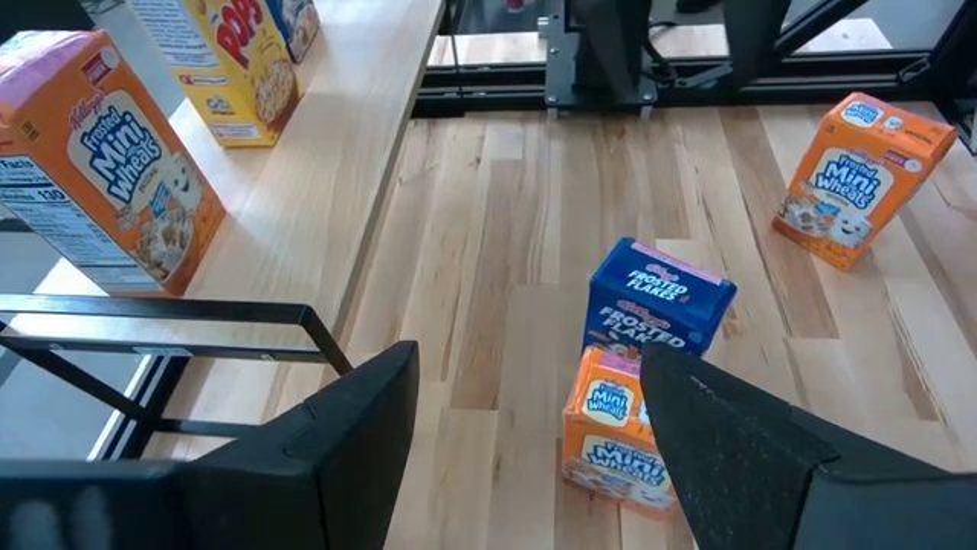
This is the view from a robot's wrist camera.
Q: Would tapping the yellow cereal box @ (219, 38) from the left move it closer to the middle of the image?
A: yes
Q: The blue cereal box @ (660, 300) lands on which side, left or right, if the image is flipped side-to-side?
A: left
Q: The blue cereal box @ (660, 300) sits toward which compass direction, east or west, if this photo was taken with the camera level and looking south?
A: west
